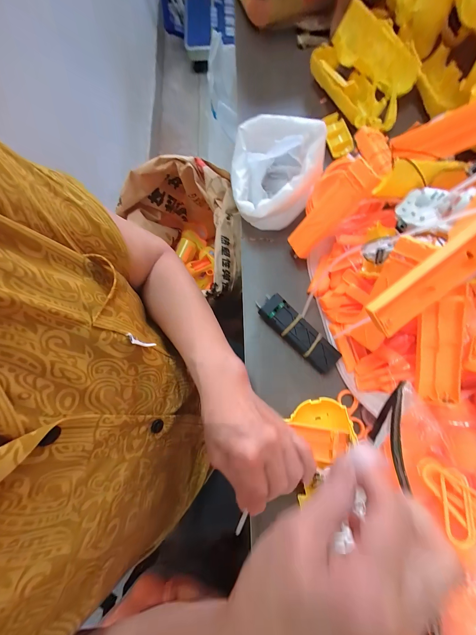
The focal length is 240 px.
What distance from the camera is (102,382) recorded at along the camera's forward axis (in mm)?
183

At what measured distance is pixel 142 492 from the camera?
0.679 ft

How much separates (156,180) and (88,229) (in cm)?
54.6

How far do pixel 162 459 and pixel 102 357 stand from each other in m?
0.13

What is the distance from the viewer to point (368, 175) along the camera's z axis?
235 millimetres

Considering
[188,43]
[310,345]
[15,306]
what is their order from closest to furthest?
[15,306] → [310,345] → [188,43]

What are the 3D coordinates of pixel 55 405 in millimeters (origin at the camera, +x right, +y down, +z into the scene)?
(-115, 58, 159)

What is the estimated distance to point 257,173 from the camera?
367 millimetres

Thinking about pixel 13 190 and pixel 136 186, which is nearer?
pixel 13 190

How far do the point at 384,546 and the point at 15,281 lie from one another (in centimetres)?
23.8

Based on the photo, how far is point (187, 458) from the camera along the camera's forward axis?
0.28 meters

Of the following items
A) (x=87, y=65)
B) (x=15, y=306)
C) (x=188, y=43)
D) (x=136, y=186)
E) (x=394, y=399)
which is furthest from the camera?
(x=188, y=43)

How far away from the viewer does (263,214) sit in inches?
11.73

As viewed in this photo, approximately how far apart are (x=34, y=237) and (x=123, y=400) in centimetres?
12.9

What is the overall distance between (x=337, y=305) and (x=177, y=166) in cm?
55.4

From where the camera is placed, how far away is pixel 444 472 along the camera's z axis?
0.18m

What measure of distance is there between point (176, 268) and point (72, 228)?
0.359 feet

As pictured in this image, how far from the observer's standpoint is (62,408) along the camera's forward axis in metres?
0.16

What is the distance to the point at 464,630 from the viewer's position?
0.513ft

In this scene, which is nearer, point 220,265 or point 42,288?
point 42,288

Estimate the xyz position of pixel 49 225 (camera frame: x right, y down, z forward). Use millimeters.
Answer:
(-134, -64, 190)

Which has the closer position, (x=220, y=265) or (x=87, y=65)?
(x=220, y=265)

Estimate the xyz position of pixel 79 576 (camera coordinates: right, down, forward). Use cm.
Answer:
(-10.3, 17.1, 15.4)
